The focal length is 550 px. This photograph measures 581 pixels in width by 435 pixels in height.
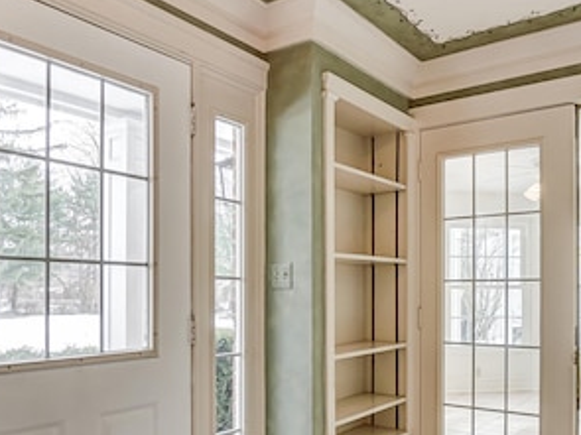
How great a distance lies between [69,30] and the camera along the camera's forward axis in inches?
76.0

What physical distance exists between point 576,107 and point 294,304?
1680 millimetres

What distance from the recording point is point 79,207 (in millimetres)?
1883

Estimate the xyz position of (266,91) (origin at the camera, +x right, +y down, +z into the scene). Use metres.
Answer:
(-0.10, -0.56, 2.66)

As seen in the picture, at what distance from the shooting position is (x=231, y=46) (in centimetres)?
251

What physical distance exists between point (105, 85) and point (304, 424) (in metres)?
1.55

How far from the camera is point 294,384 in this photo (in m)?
2.39

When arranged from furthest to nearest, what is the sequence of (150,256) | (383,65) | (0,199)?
(383,65) > (150,256) > (0,199)

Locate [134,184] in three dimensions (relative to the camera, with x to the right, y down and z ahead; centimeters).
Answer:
(-56, -11, 207)

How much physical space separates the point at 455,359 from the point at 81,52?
231cm

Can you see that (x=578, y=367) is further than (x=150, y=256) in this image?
Yes

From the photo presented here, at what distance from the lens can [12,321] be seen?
1683 mm

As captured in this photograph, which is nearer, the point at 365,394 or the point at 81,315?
the point at 81,315

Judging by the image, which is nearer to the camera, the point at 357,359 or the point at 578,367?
the point at 578,367

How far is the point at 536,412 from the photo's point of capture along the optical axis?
8.62ft

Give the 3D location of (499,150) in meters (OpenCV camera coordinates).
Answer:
(1.10, -0.34, 2.92)

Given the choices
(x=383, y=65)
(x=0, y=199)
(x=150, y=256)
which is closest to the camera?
(x=0, y=199)

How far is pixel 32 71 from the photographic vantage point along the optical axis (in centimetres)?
183

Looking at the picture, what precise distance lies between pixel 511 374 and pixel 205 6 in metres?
2.25

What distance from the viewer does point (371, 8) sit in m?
2.63

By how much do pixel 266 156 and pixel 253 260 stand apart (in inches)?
19.2

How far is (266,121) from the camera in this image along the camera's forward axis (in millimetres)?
2634

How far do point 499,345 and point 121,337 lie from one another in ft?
6.34
